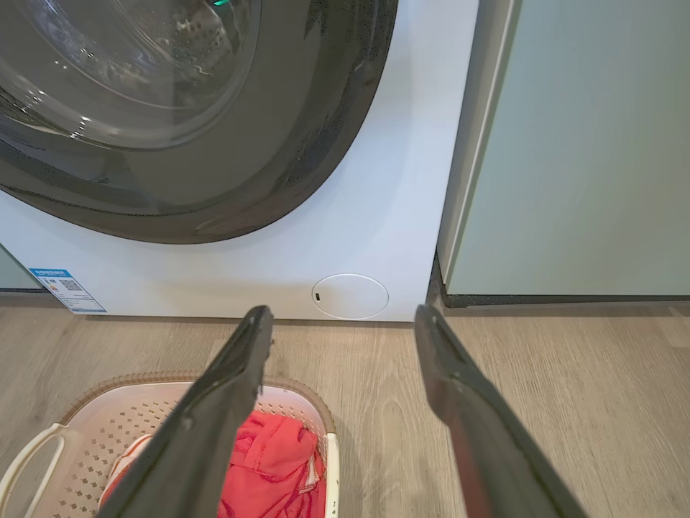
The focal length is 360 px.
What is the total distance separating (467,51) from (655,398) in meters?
0.537

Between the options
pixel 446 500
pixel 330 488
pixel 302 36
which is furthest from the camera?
pixel 446 500

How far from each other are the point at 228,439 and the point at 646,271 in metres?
0.591

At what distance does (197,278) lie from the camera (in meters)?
0.498

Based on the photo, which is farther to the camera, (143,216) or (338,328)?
(338,328)

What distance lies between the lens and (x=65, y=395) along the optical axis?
1.731 ft

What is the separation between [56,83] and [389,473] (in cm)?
56.1

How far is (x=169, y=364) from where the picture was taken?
1.826 feet

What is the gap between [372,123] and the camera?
31.7 cm

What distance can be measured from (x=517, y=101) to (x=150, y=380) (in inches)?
18.23

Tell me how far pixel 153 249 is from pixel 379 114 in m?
0.335

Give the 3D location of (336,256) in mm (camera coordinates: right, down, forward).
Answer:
(-11, -3, 447)

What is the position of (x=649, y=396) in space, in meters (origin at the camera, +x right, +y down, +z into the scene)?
(0.428, 0.194, 0.490)

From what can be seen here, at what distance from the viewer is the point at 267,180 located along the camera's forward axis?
12.97 inches

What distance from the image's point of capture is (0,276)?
547 mm

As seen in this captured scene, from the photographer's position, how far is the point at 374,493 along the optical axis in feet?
1.405

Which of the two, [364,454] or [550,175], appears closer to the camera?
[550,175]

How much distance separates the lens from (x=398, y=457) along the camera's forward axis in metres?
0.455

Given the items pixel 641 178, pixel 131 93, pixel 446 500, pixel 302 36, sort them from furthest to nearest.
pixel 446 500
pixel 641 178
pixel 131 93
pixel 302 36

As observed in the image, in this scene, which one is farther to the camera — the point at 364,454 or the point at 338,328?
the point at 338,328

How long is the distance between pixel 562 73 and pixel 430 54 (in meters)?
0.119

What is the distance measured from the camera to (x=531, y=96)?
12.25 inches

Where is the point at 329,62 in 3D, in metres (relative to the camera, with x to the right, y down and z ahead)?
(-0.011, -0.141, 0.251)
